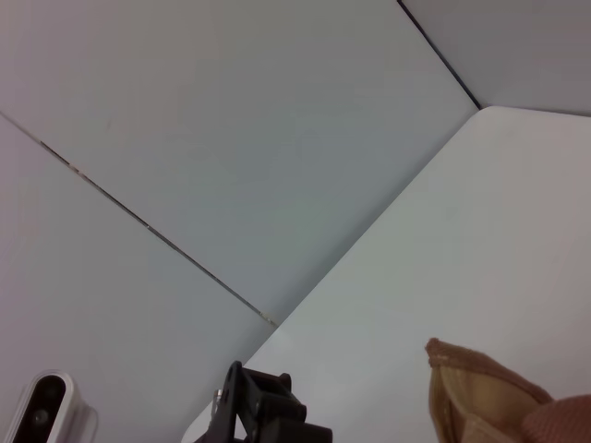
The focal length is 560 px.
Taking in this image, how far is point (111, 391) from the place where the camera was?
0.716 metres

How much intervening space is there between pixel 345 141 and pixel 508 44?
0.218m

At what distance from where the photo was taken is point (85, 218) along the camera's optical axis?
0.645m

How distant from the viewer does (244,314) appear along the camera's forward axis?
74.4 centimetres

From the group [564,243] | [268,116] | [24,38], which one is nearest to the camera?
[564,243]

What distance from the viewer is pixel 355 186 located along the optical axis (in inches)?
29.01

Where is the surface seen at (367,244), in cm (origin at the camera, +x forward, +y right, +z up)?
(71.1, 8.4, -2.7)

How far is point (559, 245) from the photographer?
0.493 meters

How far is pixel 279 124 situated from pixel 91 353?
14.34 inches

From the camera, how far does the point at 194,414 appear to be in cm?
76.3

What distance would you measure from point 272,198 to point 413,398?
311 millimetres

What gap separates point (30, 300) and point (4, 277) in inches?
1.56

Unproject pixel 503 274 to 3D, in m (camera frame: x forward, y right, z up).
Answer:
(0.517, 0.185, -0.048)

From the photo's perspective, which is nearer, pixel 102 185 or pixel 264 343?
pixel 102 185

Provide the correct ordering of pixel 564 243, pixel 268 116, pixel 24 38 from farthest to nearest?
1. pixel 268 116
2. pixel 24 38
3. pixel 564 243

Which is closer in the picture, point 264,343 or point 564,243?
point 564,243

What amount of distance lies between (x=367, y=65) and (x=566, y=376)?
429mm

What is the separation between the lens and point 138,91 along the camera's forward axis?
621 mm

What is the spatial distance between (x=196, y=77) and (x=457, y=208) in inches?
12.98

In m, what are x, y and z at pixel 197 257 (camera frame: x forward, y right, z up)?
(0.701, -0.131, -0.043)

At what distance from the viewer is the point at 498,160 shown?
0.637m

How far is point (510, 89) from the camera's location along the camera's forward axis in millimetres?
656

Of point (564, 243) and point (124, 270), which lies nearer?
point (564, 243)
